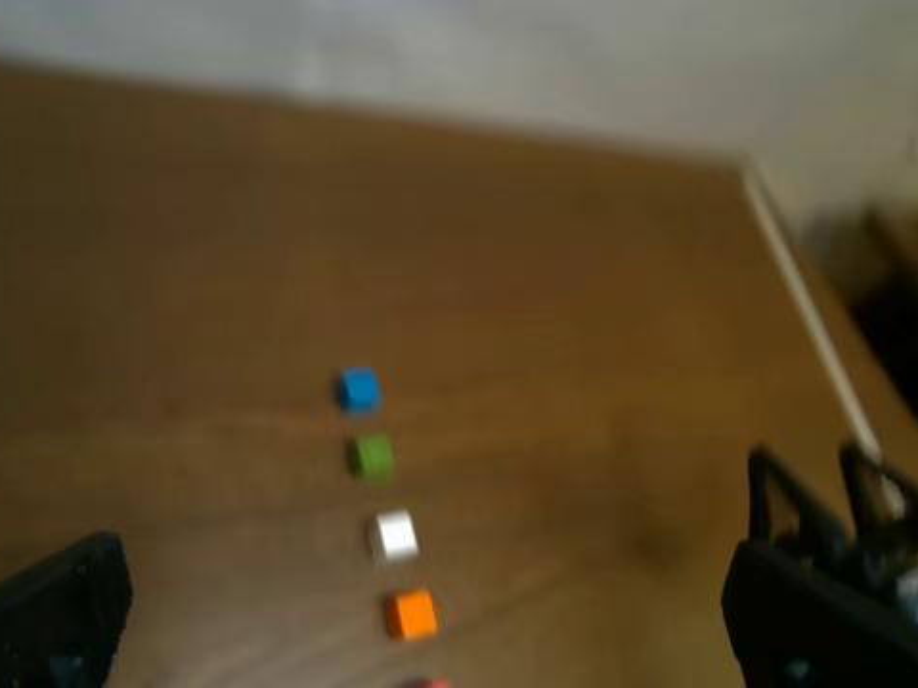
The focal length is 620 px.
The blue cube at (360, 390), relative to the gripper: left side or right side?
(A) right
(B) left
B
Say the depth of the blue cube at (360, 390).
(A) 0.25 m
(B) 1.08 m
(C) 0.52 m
C
